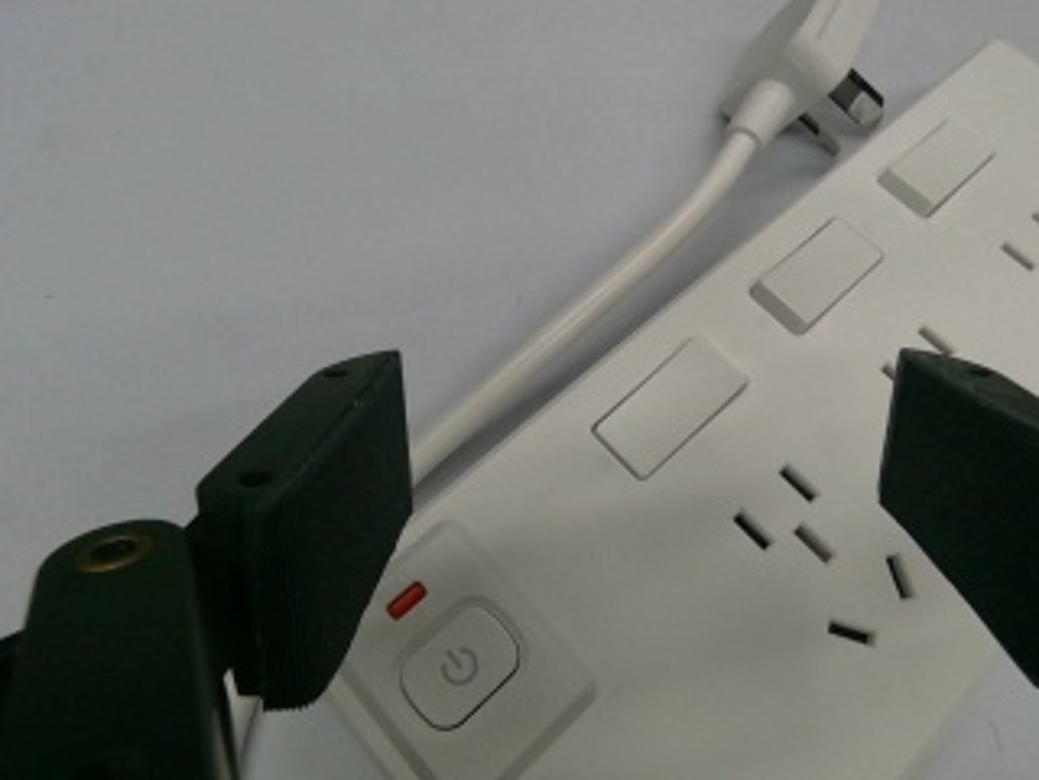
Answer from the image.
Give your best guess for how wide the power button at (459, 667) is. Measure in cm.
Probably around 1.8 centimeters.
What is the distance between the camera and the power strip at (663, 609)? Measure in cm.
The camera is 11.9 centimeters from the power strip at (663, 609).
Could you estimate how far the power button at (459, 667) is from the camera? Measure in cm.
It's roughly 11.1 centimeters from the lens.
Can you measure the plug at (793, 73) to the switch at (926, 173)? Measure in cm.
I'd say 3.8 centimeters.
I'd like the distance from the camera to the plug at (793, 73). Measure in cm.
Close to 16.3 centimeters.
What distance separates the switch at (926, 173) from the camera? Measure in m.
Around 0.155 meters.
